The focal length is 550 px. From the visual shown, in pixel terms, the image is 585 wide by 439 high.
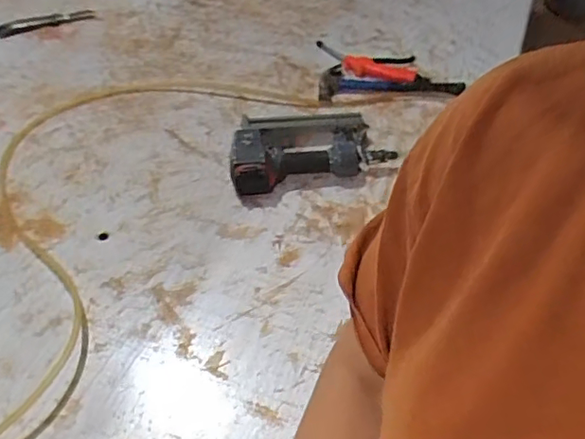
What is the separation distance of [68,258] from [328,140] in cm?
46.9

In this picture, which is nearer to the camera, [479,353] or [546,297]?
[546,297]

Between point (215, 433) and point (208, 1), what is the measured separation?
102.0 cm

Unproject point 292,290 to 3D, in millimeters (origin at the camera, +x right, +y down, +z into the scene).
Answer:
(1, 99, 754)

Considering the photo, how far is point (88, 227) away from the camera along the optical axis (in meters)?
0.837

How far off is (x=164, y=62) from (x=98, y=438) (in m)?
0.783

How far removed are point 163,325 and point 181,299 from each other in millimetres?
46

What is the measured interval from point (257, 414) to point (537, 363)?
1.475 feet

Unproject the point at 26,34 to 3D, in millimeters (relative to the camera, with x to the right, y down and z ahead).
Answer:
(-579, -403, 1191)

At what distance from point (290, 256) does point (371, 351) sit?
0.401 meters

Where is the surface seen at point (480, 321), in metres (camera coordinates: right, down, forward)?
(0.090, 0.049, 0.263)

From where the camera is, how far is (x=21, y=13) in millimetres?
1290

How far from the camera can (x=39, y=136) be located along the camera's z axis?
0.974 m

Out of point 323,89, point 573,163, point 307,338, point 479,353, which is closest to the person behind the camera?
point 573,163

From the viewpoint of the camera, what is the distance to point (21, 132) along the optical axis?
0.958m

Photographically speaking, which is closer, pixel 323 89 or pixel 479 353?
pixel 479 353

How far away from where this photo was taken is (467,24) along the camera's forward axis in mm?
1285

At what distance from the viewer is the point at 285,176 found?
34.52 inches

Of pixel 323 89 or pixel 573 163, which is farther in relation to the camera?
pixel 323 89

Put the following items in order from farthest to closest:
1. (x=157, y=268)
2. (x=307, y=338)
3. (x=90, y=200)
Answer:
(x=90, y=200) > (x=157, y=268) > (x=307, y=338)

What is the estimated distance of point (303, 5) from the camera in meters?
1.341

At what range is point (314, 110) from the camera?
3.307ft

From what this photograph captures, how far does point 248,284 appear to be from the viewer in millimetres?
764
